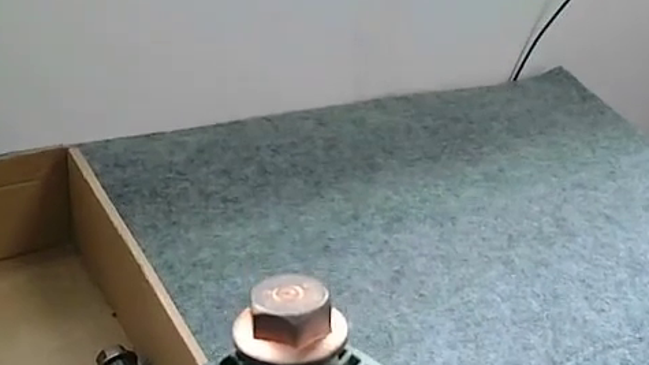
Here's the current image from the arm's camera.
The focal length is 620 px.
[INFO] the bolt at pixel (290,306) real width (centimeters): 1.5
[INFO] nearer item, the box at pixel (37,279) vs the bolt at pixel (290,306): bolt
